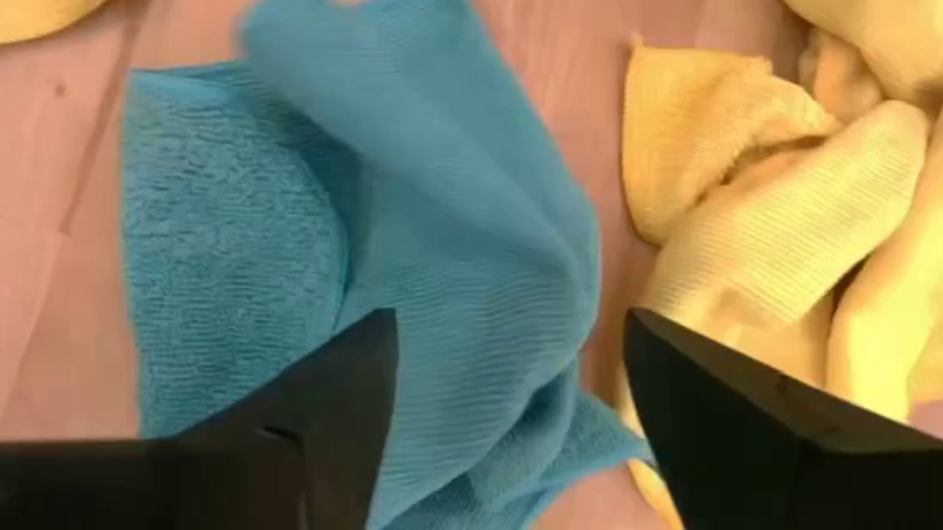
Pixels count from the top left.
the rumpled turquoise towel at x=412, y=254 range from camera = 15.2 centimetres
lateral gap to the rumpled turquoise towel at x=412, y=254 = Left: 2.6 centimetres
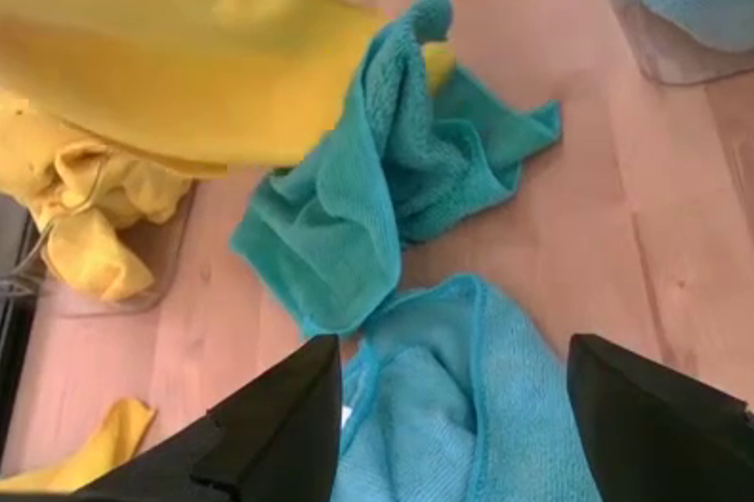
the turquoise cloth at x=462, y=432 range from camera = 26.8 centimetres
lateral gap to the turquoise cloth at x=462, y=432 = Right: 1.7 centimetres
